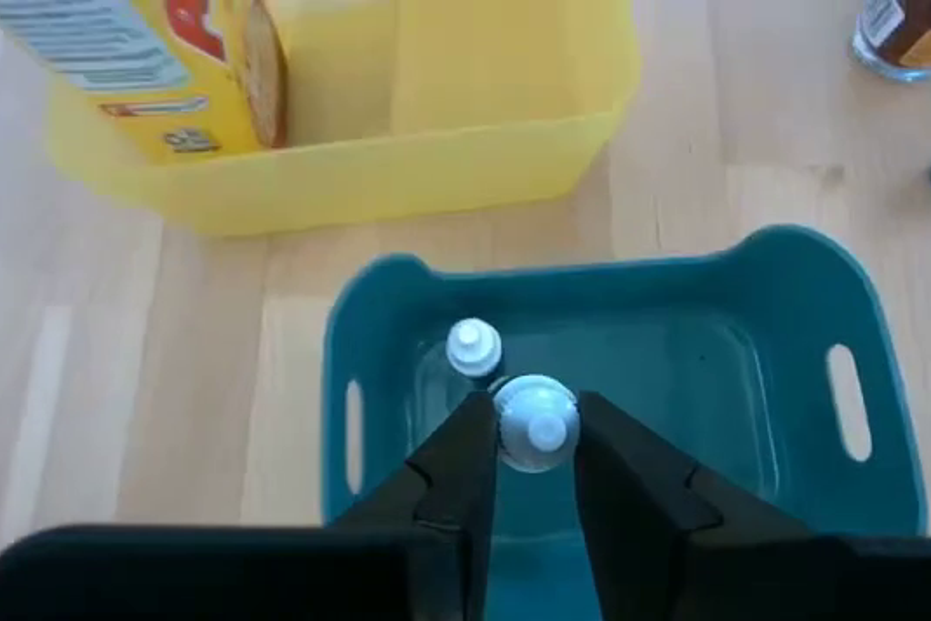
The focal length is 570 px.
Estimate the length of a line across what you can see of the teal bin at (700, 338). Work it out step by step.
True size: about 15.6 cm
Edges: (325, 366), (900, 382)
Size in pixels = sqrt((900 - 325)^2 + (382 - 366)^2) = 575 px
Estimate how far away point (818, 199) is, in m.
0.23
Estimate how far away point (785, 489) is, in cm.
19.1
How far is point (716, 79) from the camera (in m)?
0.24
